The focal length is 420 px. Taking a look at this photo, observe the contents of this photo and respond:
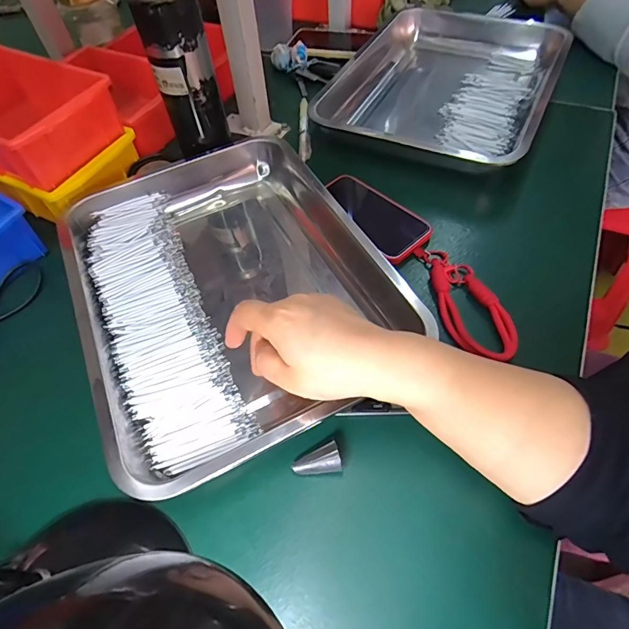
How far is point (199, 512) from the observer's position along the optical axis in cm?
30.4

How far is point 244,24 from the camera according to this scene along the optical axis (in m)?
0.47

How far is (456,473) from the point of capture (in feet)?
1.01

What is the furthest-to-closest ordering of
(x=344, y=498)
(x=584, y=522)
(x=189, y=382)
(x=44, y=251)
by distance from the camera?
(x=44, y=251)
(x=189, y=382)
(x=344, y=498)
(x=584, y=522)

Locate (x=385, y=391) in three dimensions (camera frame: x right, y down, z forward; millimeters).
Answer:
(45, 48, 264)

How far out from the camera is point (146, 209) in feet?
1.54

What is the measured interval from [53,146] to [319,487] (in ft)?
1.37

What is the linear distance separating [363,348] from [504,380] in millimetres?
92

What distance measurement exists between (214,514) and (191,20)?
437 millimetres

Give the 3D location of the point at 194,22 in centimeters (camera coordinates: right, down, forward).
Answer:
(-11.5, -28.1, 40.5)

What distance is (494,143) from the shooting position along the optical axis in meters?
0.51

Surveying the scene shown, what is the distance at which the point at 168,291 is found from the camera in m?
0.39

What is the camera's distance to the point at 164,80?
433 millimetres

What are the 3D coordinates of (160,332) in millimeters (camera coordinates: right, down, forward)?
(-133, 15, 365)

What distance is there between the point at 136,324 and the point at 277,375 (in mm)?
165

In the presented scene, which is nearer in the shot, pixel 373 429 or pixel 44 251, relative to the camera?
pixel 373 429

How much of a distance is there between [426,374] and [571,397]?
0.307ft

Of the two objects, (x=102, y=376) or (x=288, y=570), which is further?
(x=102, y=376)

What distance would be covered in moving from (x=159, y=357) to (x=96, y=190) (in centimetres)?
25.0

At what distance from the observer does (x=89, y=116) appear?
446mm

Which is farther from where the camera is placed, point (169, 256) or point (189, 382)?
point (169, 256)

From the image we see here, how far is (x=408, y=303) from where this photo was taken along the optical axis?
34.9 centimetres

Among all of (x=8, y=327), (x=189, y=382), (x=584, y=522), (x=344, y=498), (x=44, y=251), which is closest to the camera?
(x=584, y=522)
